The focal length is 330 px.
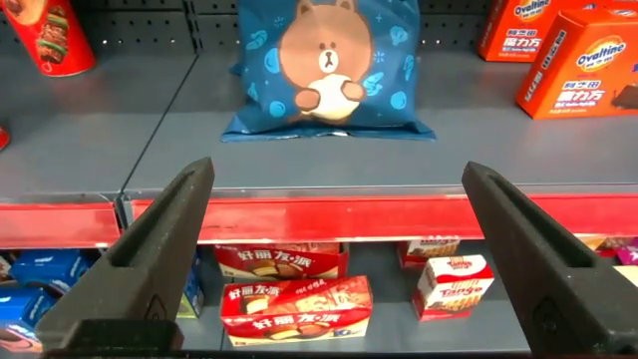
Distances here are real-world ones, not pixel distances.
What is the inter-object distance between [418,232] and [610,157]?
8.23 inches

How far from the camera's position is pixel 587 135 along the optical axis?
34.8cm

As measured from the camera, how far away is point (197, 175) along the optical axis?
0.112 meters

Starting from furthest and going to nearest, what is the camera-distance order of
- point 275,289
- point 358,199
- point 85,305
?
point 275,289, point 358,199, point 85,305

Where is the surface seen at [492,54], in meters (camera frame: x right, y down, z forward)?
(0.252, -0.180, 0.477)

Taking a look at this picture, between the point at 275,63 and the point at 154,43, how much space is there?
0.937 feet

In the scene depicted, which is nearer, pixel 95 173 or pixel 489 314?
pixel 95 173

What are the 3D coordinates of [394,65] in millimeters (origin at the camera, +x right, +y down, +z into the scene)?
(72, -108, 316)

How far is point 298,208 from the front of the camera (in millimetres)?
280

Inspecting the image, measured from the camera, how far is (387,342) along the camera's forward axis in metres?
0.596

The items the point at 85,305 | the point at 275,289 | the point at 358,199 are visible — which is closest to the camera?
the point at 85,305

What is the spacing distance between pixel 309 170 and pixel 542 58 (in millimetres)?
278

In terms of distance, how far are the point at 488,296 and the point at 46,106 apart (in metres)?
0.778

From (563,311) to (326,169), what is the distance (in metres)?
0.237

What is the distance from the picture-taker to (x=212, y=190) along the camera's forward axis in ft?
0.908

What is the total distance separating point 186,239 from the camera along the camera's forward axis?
0.100 metres

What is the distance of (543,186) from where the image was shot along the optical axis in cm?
28.9

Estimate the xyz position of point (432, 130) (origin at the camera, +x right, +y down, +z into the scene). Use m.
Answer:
(0.121, -0.051, 0.354)

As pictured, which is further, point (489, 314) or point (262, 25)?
point (489, 314)

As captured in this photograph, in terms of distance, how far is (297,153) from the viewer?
0.321 metres

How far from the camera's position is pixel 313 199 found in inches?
10.96

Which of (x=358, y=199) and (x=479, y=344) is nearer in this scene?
(x=358, y=199)

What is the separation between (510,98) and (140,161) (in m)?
0.425
